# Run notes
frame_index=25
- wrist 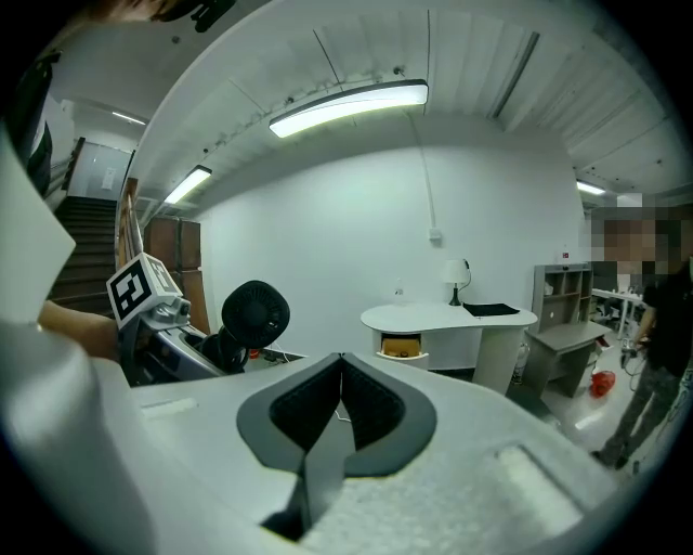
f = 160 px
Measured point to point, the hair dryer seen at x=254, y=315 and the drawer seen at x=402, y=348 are 1.0 metres apart.
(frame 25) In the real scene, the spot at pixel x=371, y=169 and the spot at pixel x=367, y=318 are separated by 1.3 metres, point to point.
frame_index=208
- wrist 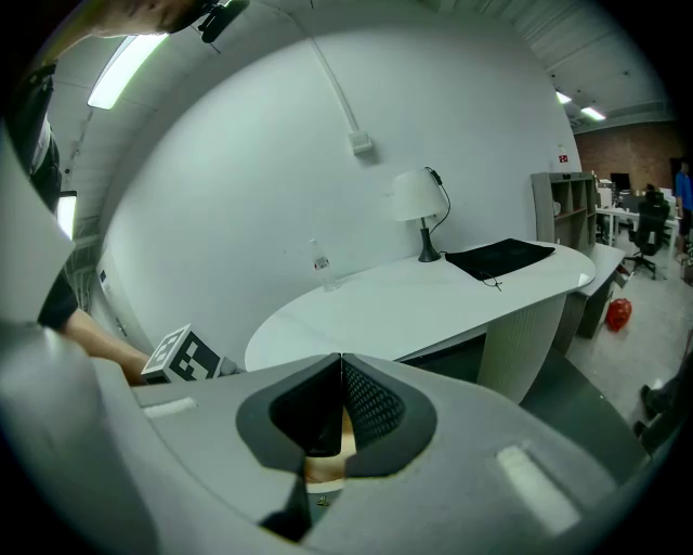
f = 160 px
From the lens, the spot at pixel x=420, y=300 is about 0.4 metres away.
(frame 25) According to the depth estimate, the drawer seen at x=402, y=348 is 1.0 metres from the camera.
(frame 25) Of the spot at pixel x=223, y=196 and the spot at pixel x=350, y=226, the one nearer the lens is the spot at pixel x=350, y=226.
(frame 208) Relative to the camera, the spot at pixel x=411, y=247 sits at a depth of 0.7 metres.
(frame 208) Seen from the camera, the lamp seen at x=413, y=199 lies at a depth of 0.5 metres.
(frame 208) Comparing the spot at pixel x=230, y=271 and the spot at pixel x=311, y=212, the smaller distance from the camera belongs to the spot at pixel x=311, y=212.
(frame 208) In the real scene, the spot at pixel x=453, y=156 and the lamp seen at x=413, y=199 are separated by 0.4 metres, point to point.
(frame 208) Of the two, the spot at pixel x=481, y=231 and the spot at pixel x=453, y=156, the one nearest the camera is the spot at pixel x=453, y=156.
